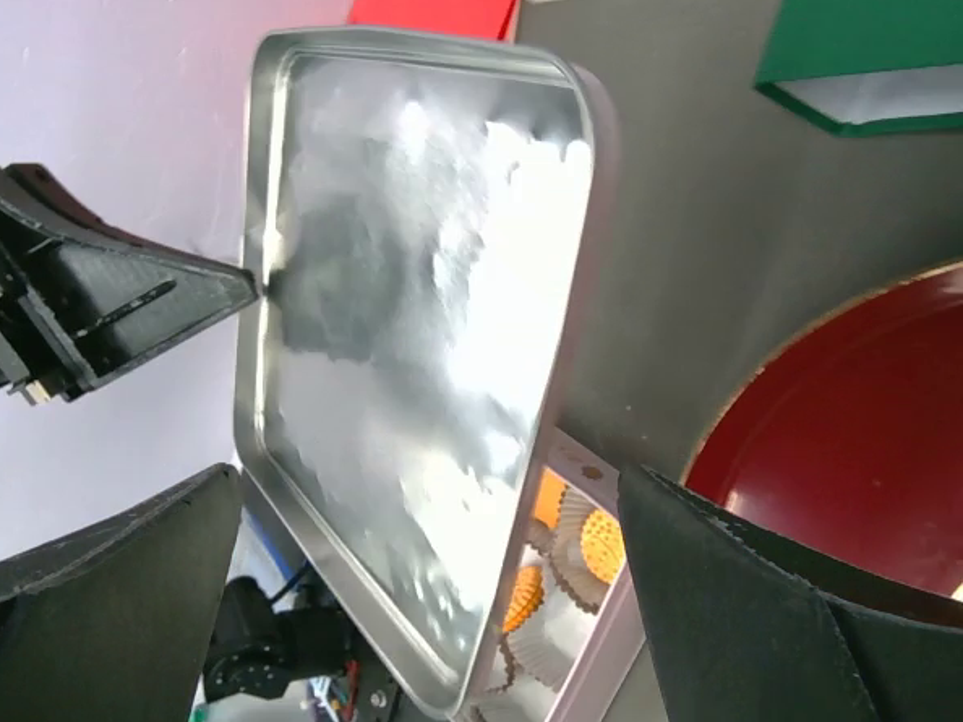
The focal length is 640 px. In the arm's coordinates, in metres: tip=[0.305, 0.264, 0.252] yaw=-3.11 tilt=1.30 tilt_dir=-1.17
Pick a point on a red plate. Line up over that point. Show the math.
Red plate: at (835, 450)
Going straight down, the gripper lands at: (499, 482)
Gap right in the image ≈ 0.008 m
Gap up in the image ≈ 0.028 m
Image right, in the arm's axes = (cos(yaw), sin(yaw)) = (cos(-3.11), sin(-3.11)) = (-1.000, -0.032)
Image up, in the arm's axes = (-sin(yaw), cos(yaw)) = (0.032, -1.000)
Move = gap right × image right + gap up × image up = 0.008 × (-1.000, -0.032) + 0.028 × (0.032, -1.000) = (-0.007, -0.028) m
Goal = tip + move = (0.305, 0.264) + (-0.007, -0.028) = (0.298, 0.236) m
Length of the move = √((-0.007)² + (-0.028)²) = 0.029 m
Lined up already (within 0.02 m)? 0.029 ≥ 0.02, so no
